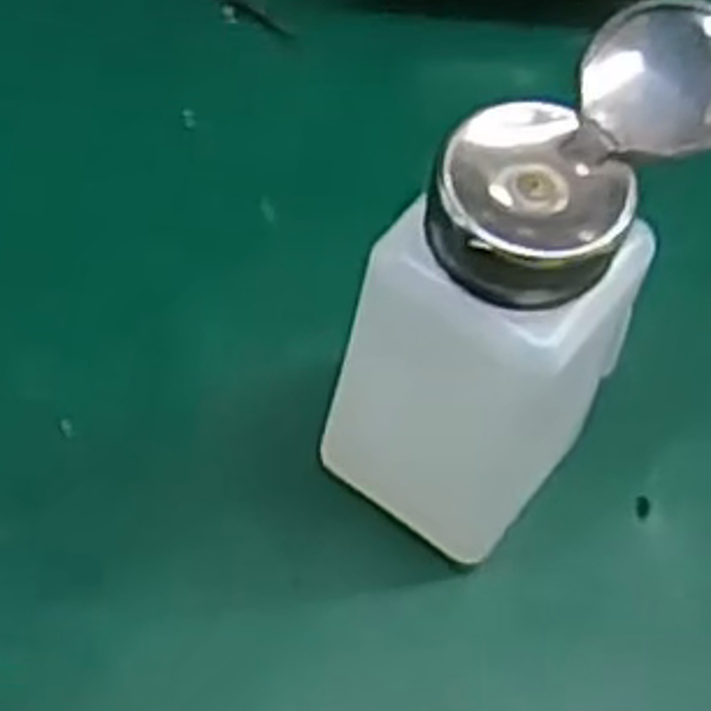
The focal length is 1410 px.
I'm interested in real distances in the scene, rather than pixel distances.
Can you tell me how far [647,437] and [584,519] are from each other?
0.033m

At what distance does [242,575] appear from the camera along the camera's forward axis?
37.7cm

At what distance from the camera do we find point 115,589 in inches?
14.79

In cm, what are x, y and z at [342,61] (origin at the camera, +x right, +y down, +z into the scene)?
(-0.4, -9.4, 44.9)

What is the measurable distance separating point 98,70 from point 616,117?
0.695 feet

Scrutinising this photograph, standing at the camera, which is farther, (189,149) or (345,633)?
(189,149)

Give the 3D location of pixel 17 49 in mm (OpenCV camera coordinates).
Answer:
(-110, -100, 448)

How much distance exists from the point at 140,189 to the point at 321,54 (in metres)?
0.074

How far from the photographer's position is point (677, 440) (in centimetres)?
40.5

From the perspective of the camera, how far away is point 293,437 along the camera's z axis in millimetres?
390

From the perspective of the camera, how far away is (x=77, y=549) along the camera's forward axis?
0.380 meters

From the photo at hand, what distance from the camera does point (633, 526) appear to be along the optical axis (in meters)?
0.390

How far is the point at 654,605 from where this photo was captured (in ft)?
1.242

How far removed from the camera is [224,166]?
1.428 ft

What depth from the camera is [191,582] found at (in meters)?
0.377

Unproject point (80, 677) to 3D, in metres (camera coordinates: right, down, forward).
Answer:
(-0.072, 0.084, 0.365)

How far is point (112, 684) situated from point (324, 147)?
174 millimetres

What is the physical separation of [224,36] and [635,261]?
196mm

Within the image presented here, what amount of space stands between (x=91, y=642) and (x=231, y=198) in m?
0.142
